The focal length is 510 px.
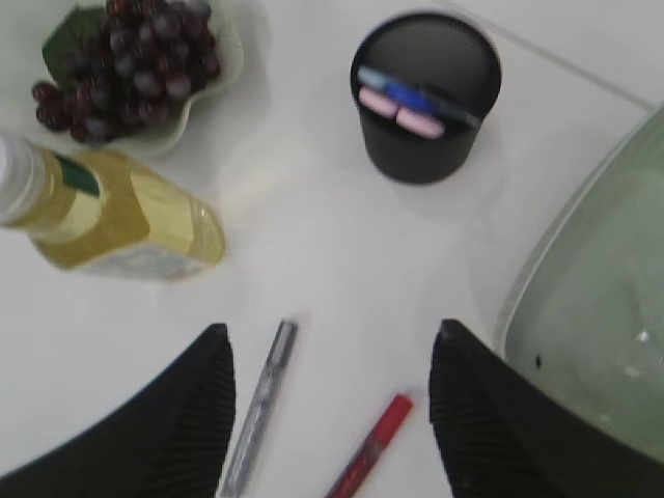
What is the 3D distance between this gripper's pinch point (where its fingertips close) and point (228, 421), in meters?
0.029

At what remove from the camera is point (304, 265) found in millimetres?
372

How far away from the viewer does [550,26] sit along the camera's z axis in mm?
381

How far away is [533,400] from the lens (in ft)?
0.272

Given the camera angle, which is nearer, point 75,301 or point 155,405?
point 155,405

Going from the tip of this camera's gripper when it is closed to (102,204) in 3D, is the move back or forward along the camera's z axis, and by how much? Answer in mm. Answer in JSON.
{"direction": "forward", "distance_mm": 127}

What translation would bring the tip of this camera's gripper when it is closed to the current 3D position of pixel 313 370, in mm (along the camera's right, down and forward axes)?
(-13, 73, 235)

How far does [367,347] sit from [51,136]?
28.1 cm

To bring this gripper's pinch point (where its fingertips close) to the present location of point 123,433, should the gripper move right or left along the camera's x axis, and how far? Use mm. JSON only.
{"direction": "left", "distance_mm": 30}

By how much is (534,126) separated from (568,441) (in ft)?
1.094

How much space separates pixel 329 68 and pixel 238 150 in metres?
0.096

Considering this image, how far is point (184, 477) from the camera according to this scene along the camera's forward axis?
3.28 inches

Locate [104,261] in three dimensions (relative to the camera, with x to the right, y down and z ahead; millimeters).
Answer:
(-120, 17, 266)

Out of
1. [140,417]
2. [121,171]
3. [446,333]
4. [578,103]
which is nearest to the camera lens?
[140,417]

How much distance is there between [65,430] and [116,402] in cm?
4.3

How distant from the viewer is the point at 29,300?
0.397 meters

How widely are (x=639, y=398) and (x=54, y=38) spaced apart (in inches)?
18.13

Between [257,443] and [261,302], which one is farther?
[261,302]

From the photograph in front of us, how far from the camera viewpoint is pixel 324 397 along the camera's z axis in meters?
0.352

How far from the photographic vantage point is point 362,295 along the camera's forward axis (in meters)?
0.362

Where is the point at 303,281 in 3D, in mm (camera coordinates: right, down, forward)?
(-23, 38, 370)

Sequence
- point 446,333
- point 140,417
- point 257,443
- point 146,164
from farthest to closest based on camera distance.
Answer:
point 146,164, point 257,443, point 446,333, point 140,417

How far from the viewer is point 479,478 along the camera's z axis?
88 mm

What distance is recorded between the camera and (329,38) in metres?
0.405

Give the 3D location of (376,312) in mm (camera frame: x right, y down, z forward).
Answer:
(29, 58, 358)

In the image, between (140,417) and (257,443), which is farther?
(257,443)

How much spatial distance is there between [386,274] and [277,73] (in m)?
0.182
